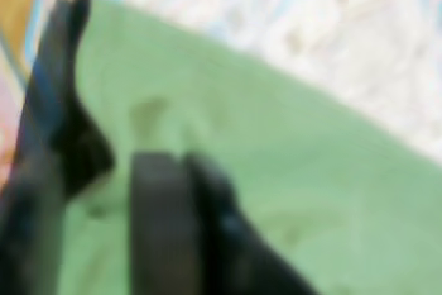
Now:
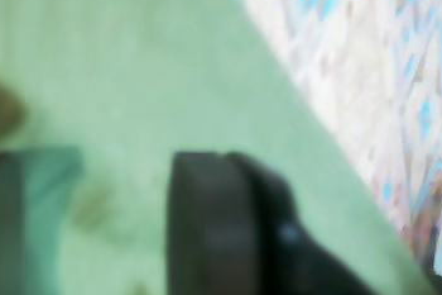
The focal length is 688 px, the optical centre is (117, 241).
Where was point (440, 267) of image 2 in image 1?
out of view
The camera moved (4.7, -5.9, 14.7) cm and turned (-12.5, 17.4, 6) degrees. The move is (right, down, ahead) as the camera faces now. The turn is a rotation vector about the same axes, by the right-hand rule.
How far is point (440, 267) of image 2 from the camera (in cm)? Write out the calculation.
In image 1: out of view, so can't triangulate
Estimated depth ≈ 47.2 cm
